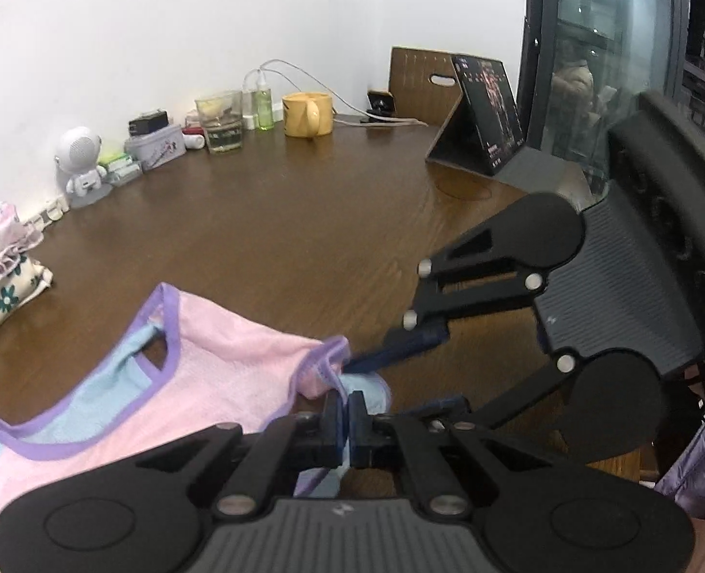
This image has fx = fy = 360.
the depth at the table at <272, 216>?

It's 38.5 cm away.

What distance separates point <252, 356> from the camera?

I'd estimate 21.9 cm.

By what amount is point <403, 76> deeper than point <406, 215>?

by 76.8 cm

